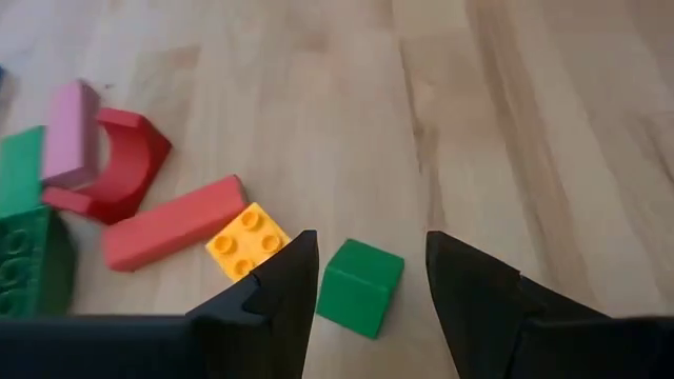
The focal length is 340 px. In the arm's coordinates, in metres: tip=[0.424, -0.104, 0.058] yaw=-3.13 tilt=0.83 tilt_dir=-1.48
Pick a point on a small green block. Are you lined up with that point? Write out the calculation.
Small green block: pixel (363, 270)
Spot straight below the gripper: (373, 282)
Offset right in the image ≈ -0.004 m
Offset up in the image ≈ 0.006 m
Image right, in the arm's axes = (cos(yaw), sin(yaw)) = (cos(-3.13), sin(-3.13)) = (-1.000, -0.012)
Image up, in the arm's axes = (-sin(yaw), cos(yaw)) = (0.012, -1.000)
Move = offset right × image right + offset up × image up = -0.004 × (-1.000, -0.012) + 0.006 × (0.012, -1.000) = (0.004, -0.006) m
Goal = tip + move = (0.424, -0.104) + (0.004, -0.006) = (0.428, -0.110) m
Distance to move = √(0.004² + (-0.006)²) = 0.007 m
Lined up (within 0.02 m)? 0.007 < 0.02, so yes
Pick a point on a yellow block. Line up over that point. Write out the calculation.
Yellow block: pixel (251, 238)
Spot straight below the gripper: (373, 282)
Offset right in the image ≈ -0.057 m
Offset up in the image ≈ 0.022 m
Image right, in the arm's axes = (cos(yaw), sin(yaw)) = (cos(-3.13), sin(-3.13)) = (-1.000, -0.012)
Image up, in the arm's axes = (-sin(yaw), cos(yaw)) = (0.012, -1.000)
Move = offset right × image right + offset up × image up = -0.057 × (-1.000, -0.012) + 0.022 × (0.012, -1.000) = (0.057, -0.021) m
Goal = tip + move = (0.424, -0.104) + (0.057, -0.021) = (0.481, -0.125) m
Distance to move = √(0.057² + (-0.021)²) = 0.061 m
Lined up before the move (within 0.02 m)? 0.061 ≥ 0.02, so no
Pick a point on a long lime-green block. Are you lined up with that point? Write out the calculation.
Long lime-green block: pixel (22, 145)
Spot straight below the gripper: (373, 282)
Offset right in the image ≈ -0.211 m
Offset up in the image ≈ 0.089 m
Image right, in the arm's axes = (cos(yaw), sin(yaw)) = (cos(-3.13), sin(-3.13)) = (-1.000, -0.012)
Image up, in the arm's axes = (-sin(yaw), cos(yaw)) = (0.012, -1.000)
Move = offset right × image right + offset up × image up = -0.211 × (-1.000, -0.012) + 0.089 × (0.012, -1.000) = (0.212, -0.086) m
Goal = tip + move = (0.424, -0.104) + (0.212, -0.086) = (0.636, -0.190) m
Distance to move = √(0.212² + (-0.086)²) = 0.229 m
Lined up (within 0.02 m)? 0.229 ≥ 0.02, so no
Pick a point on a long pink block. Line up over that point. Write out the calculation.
Long pink block: pixel (71, 140)
Spot straight below the gripper: (373, 282)
Offset right in the image ≈ -0.179 m
Offset up in the image ≈ 0.090 m
Image right, in the arm's axes = (cos(yaw), sin(yaw)) = (cos(-3.13), sin(-3.13)) = (-1.000, -0.012)
Image up, in the arm's axes = (-sin(yaw), cos(yaw)) = (0.012, -1.000)
Move = offset right × image right + offset up × image up = -0.179 × (-1.000, -0.012) + 0.090 × (0.012, -1.000) = (0.180, -0.088) m
Goal = tip + move = (0.424, -0.104) + (0.180, -0.088) = (0.604, -0.192) m
Distance to move = √(0.180² + (-0.088)²) = 0.200 m
Lined up before the move (within 0.02 m)? 0.200 ≥ 0.02, so no
